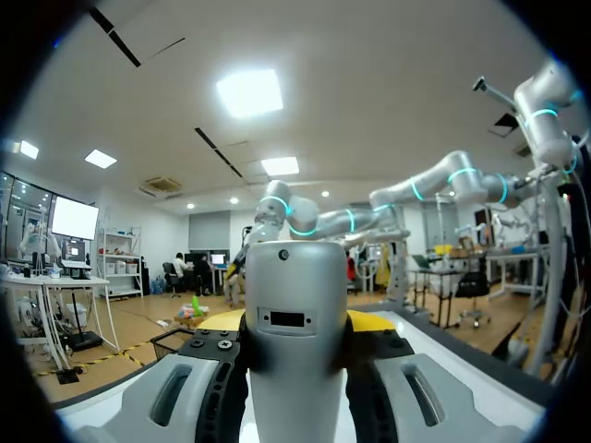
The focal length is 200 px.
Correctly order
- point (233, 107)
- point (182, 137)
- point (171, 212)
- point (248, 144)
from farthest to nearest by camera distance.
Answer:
1. point (171, 212)
2. point (248, 144)
3. point (182, 137)
4. point (233, 107)

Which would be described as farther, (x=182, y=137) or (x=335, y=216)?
(x=182, y=137)

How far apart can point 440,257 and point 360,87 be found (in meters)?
4.210

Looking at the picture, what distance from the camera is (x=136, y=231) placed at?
3.638 metres

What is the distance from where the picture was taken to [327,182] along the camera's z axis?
416.2cm

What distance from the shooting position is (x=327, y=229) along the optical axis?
705 mm

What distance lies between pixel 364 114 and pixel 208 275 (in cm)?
500.7

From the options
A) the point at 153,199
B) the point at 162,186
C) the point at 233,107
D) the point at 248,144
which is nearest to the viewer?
the point at 233,107

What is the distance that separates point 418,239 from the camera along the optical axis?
4557 millimetres

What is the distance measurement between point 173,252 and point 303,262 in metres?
6.041

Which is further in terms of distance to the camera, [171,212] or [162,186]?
[171,212]

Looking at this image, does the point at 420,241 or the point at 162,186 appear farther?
the point at 420,241

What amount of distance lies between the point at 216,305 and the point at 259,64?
4.057m

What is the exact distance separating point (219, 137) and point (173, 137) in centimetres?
70.2

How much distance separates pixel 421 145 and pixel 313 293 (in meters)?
3.540

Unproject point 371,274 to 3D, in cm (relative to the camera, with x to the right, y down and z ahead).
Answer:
(170.5, 110.1, 437.2)

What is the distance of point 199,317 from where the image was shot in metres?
2.193

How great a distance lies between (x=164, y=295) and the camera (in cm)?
383.0

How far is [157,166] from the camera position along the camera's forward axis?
2747 mm

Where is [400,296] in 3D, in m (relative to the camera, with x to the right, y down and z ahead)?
(1.211, 0.827, 2.050)

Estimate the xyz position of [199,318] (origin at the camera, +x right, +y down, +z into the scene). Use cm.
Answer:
(-136.2, 121.8, 218.1)

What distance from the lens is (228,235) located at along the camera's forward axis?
16.904 feet

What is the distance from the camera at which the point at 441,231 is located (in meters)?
4.044
